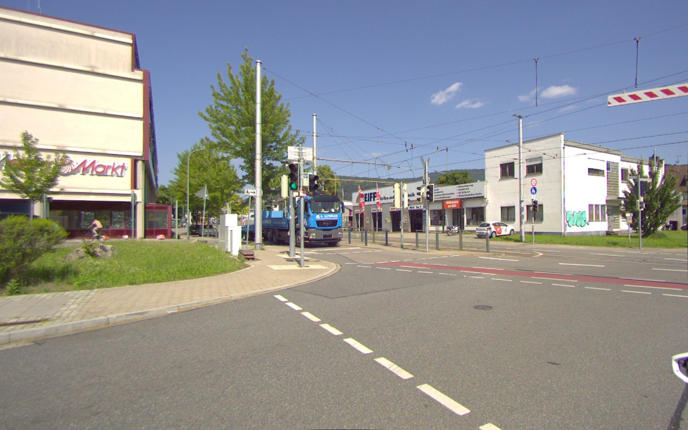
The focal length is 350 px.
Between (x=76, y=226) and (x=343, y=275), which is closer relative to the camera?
(x=343, y=275)

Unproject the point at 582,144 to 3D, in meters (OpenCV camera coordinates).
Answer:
(22.16, -6.57, 33.20)

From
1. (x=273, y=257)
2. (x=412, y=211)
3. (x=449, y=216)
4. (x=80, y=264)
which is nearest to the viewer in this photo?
(x=80, y=264)

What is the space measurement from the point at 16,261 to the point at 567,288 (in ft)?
36.7

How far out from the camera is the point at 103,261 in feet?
26.8

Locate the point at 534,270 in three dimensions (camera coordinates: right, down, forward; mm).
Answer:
(5778, 1553, 10865)

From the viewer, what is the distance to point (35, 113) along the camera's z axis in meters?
30.0

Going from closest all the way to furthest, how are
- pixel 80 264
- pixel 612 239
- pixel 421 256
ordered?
pixel 80 264, pixel 421 256, pixel 612 239

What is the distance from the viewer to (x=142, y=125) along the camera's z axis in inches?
1327

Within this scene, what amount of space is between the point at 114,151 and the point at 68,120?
4.20m

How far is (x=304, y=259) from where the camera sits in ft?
40.9

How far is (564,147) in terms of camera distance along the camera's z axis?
3181cm

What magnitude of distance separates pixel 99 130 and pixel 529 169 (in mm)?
41065

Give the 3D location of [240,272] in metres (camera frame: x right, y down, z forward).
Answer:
(-2.74, 1.37, 9.15)

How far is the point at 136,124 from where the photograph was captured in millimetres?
33443

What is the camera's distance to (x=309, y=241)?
24723 millimetres

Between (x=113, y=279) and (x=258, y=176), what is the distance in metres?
10.7

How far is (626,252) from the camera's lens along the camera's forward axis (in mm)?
17949

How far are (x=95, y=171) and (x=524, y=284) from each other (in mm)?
36120

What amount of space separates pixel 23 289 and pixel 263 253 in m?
8.35

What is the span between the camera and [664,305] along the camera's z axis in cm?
642

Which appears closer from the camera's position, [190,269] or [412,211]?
[190,269]
